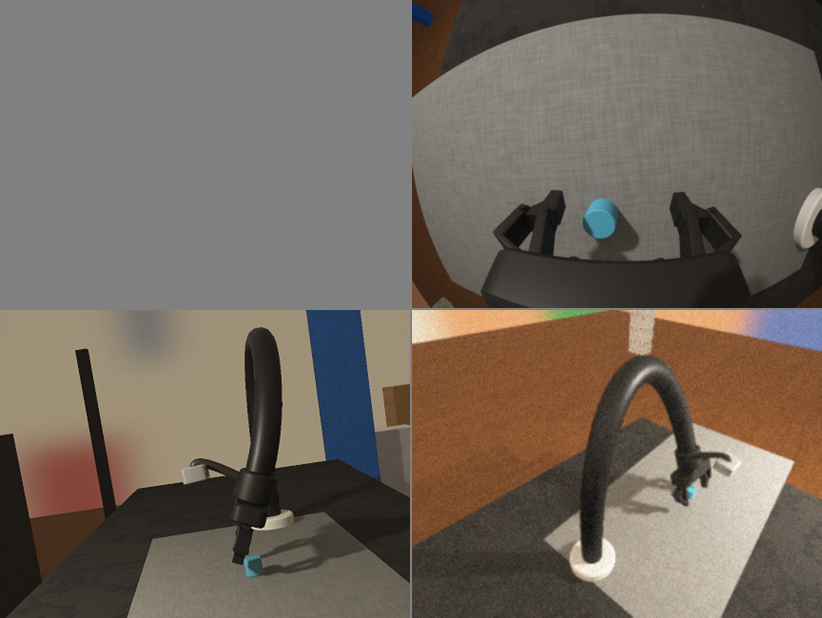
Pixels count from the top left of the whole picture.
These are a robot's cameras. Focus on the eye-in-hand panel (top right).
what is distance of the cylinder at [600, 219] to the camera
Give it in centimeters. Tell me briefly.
From where the picture was taken, the cylinder at [600, 219] is about 13 cm away.
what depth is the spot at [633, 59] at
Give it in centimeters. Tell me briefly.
In camera coordinates, the spot at [633, 59] has a depth of 14 cm.
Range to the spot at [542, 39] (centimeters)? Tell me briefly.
The spot at [542, 39] appears at a camera distance of 14 cm.
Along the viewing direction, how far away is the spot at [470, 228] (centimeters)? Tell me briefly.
The spot at [470, 228] sits 17 cm from the camera.
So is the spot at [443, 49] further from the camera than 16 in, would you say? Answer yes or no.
Yes.
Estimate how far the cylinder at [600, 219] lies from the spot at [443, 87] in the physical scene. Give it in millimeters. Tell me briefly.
The Euclidean distance from the spot at [443, 87] to the cylinder at [600, 219] measures 265 mm.
